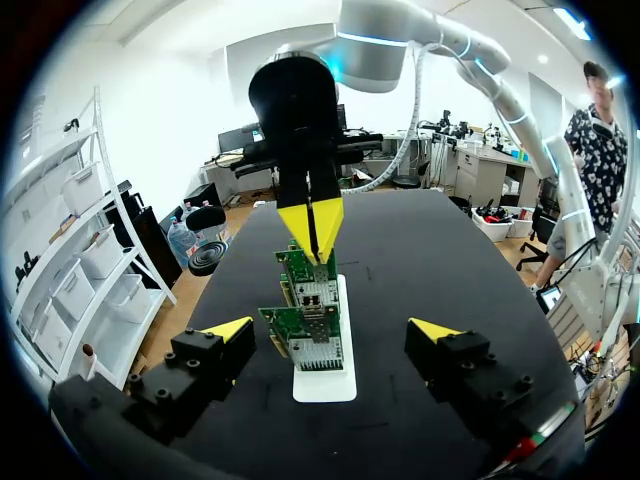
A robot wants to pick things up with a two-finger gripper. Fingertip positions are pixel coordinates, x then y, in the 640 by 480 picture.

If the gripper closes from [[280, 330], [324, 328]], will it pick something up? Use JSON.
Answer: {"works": false, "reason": "too_narrow"}

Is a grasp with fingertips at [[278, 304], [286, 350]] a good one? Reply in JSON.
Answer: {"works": true}

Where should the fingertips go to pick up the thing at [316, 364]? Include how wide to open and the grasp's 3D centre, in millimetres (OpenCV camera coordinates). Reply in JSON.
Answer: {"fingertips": [[256, 325], [352, 323]], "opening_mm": 87, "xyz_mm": [-24, 71, 173]}

